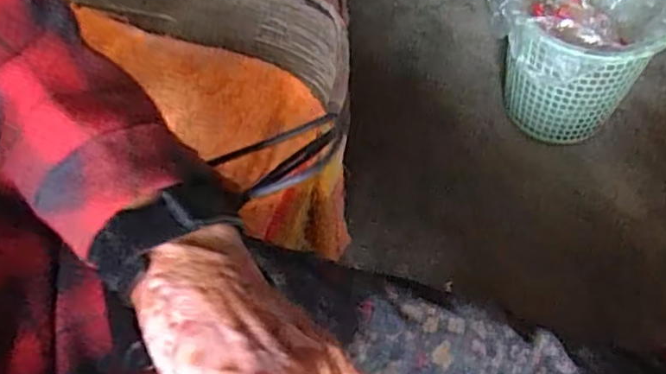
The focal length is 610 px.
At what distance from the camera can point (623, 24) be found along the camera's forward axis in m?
0.909

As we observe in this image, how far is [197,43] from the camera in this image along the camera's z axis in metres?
0.552

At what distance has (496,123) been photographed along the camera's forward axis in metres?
1.041

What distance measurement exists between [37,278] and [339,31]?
381 mm

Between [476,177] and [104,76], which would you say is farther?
[476,177]

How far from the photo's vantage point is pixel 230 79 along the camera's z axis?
52.0 cm

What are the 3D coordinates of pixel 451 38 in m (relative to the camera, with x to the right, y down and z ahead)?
(0.232, -0.282, 1.190)

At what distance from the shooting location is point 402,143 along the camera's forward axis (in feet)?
3.245

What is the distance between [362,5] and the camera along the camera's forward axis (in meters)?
1.220

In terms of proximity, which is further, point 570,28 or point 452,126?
point 452,126

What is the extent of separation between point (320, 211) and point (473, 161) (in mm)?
471

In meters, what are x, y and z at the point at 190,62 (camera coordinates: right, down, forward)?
(-0.114, -0.099, 0.536)

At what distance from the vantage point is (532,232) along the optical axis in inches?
36.46

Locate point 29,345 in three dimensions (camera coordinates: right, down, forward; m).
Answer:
(-0.155, 0.084, 0.329)

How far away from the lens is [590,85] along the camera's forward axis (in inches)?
33.80

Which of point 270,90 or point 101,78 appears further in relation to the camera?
point 270,90

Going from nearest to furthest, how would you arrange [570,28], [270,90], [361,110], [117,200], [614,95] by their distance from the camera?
[117,200] < [270,90] < [570,28] < [614,95] < [361,110]

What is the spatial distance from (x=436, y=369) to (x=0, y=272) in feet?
0.847

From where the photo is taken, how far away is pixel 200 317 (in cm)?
26.0

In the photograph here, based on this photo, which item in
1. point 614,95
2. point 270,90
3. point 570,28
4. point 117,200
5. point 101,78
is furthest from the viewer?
point 614,95

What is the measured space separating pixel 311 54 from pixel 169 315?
1.189ft

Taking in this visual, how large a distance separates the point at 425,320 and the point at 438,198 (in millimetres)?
572

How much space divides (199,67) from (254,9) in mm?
88
